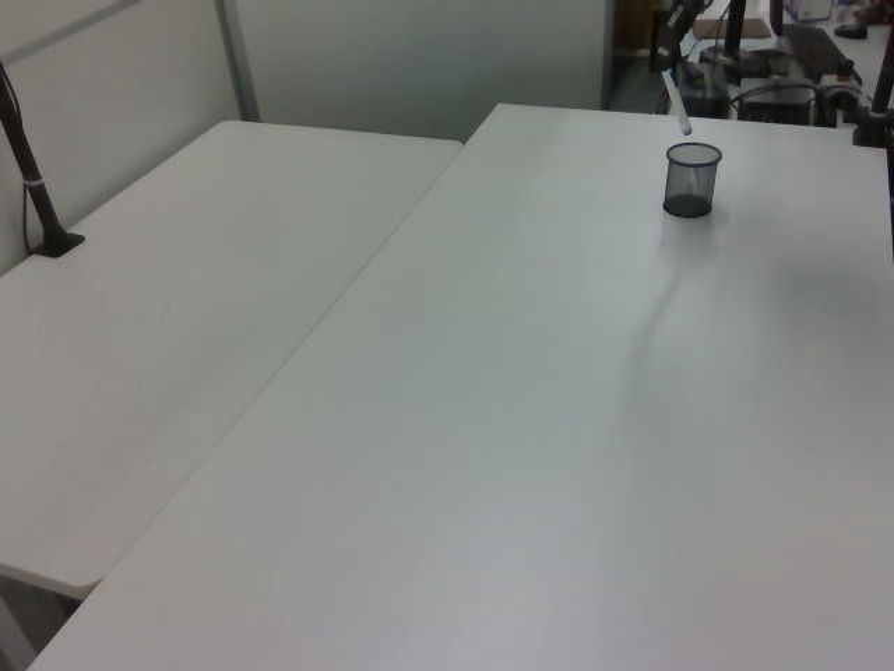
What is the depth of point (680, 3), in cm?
123.0
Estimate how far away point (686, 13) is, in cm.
123.5
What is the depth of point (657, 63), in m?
1.322
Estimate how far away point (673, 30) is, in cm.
123.4
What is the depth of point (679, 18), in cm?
124.1
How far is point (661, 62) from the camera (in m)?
1.317
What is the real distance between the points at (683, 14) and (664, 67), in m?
0.104
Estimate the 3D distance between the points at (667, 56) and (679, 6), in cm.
8.8
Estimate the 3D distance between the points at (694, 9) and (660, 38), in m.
0.071
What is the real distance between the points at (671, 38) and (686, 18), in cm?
3.9
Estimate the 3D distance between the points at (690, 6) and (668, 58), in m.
0.094
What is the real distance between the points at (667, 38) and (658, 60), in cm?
6.1
